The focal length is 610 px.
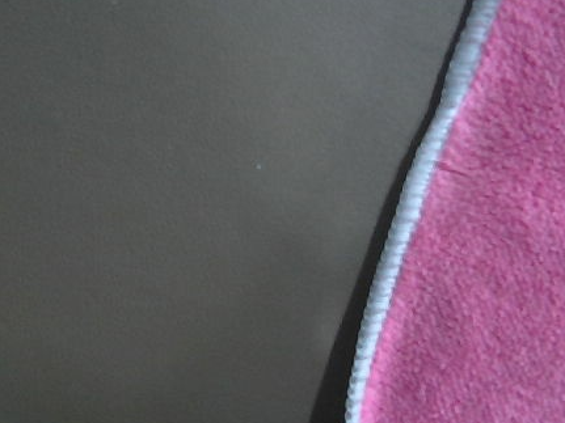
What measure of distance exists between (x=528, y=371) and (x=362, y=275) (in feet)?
0.172

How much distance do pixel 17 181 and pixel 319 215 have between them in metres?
0.077

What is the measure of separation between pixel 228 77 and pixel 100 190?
4.4cm

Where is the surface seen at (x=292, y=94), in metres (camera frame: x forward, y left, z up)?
(0.158, -0.003, 0.030)

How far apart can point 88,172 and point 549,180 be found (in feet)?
0.395

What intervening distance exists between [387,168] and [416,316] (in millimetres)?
40

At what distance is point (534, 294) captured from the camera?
16.1 cm

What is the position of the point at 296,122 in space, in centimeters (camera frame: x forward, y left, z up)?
(15.8, -0.4, 2.3)

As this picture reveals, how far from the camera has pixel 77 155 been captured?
0.158 meters

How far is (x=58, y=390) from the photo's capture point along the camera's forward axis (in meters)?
0.162

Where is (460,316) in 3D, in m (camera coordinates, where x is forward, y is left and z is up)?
(0.161, -0.048, -0.028)

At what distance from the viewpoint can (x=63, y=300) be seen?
16.0cm

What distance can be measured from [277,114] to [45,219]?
0.065 meters

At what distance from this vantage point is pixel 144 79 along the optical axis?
15.7cm

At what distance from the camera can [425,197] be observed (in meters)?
0.159

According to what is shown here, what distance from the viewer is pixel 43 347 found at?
0.528ft

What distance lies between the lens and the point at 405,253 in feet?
0.524

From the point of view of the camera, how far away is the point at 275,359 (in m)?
0.162
